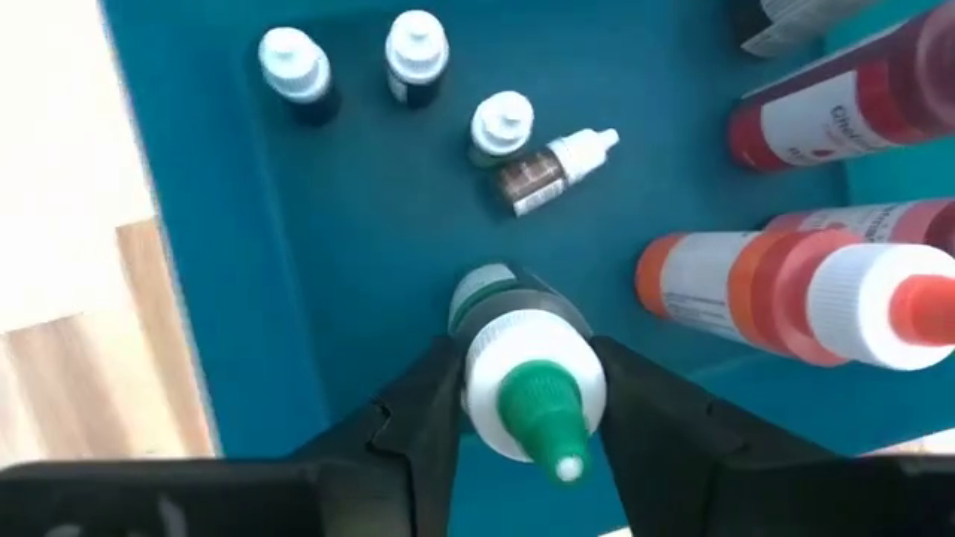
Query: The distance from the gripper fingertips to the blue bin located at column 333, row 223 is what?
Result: approximately 10.1 cm
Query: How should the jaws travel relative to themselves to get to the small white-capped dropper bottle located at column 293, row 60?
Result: left 6.2 cm, up 6.4 cm and forward 4.8 cm
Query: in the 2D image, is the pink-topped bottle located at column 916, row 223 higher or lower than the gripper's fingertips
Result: higher
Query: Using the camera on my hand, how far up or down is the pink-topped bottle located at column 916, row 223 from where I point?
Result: up 2.1 cm
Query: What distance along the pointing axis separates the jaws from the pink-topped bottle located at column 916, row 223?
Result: approximately 3.8 cm
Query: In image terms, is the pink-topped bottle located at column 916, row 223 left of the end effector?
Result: nope
